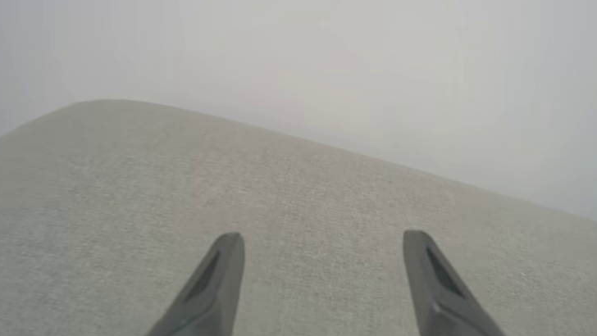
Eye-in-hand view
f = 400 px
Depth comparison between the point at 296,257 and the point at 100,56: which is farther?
the point at 100,56
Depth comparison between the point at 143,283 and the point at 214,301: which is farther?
the point at 143,283
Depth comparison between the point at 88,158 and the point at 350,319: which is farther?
the point at 88,158
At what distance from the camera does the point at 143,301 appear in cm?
21.3 cm
